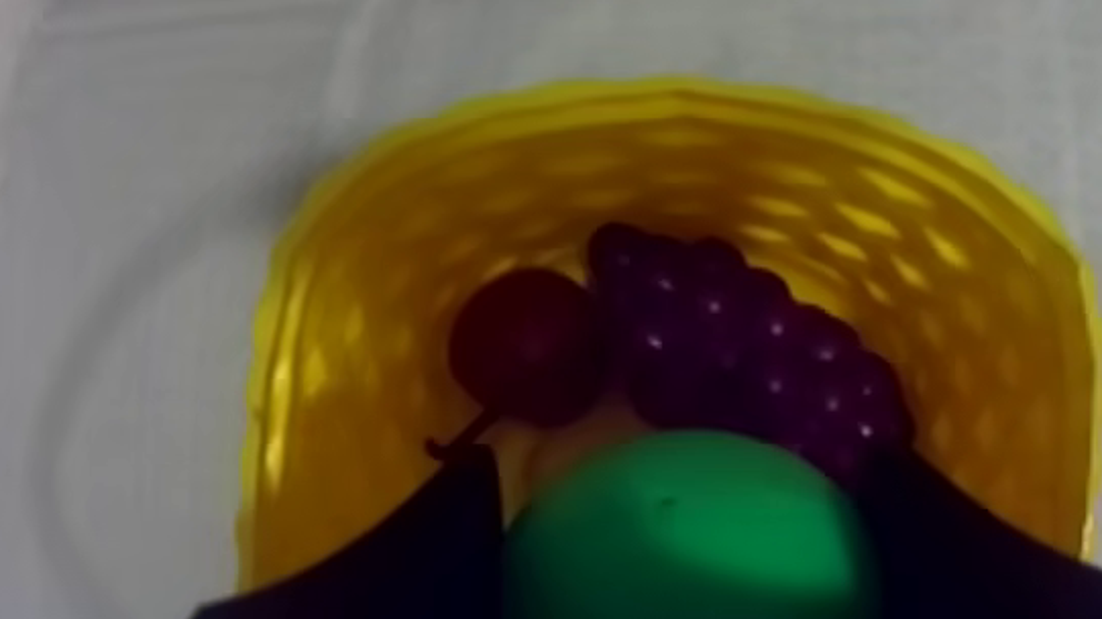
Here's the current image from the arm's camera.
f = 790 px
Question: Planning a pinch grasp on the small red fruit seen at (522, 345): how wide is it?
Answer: 2.0 in

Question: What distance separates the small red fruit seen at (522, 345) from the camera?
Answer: 9.5 in

